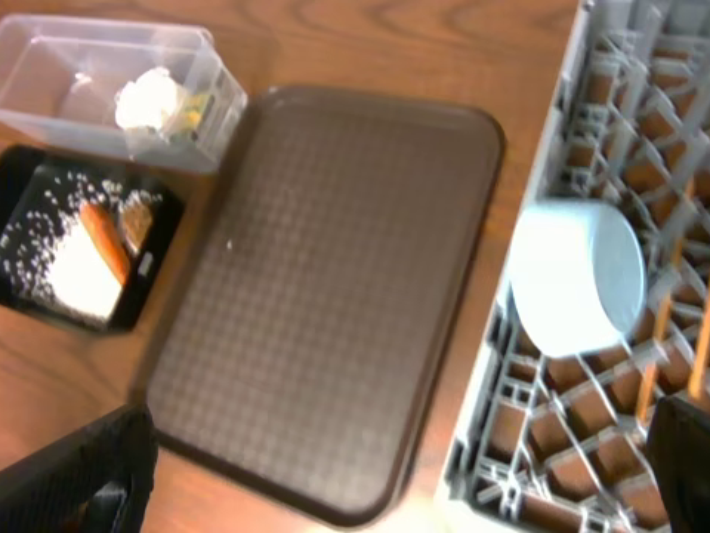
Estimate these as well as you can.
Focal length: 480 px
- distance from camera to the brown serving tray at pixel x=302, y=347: 18in
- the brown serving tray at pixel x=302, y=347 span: 16in
